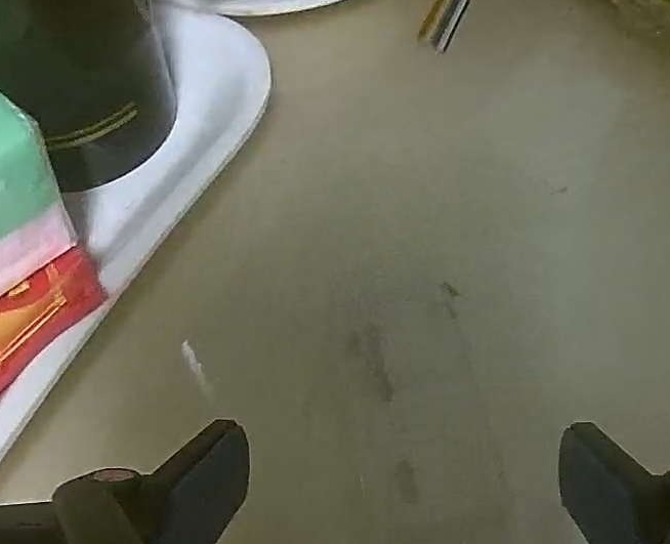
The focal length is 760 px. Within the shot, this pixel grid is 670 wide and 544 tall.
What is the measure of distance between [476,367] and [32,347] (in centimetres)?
11.8

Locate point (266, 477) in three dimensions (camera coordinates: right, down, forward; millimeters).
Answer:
(-17, 51, 183)

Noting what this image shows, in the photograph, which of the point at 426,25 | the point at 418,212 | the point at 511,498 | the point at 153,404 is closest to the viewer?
the point at 511,498

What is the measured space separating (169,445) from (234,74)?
0.434 ft

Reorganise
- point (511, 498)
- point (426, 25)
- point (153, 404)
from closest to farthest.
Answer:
point (511, 498) < point (153, 404) < point (426, 25)

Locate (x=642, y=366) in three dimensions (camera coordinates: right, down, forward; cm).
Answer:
(8.1, 2.5, 19.0)

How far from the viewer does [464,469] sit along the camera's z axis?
178 millimetres

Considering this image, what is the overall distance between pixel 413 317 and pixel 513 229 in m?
0.04

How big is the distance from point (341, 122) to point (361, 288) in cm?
7.3

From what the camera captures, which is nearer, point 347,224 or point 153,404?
point 153,404

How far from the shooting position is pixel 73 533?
0.09 meters

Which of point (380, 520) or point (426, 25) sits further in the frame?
point (426, 25)

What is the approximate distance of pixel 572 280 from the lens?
0.21 meters

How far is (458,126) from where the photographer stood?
25.4 centimetres

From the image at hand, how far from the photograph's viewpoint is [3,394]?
0.18m

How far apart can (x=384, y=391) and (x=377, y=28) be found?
16.2 centimetres

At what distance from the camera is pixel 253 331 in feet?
0.69

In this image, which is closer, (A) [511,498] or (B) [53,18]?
(A) [511,498]

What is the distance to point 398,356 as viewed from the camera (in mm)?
201

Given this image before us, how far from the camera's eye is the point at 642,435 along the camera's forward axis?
0.18 meters

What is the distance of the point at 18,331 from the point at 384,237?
110mm

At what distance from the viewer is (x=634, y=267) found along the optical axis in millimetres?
209

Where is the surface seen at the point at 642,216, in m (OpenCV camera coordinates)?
(0.095, -0.017, 0.221)
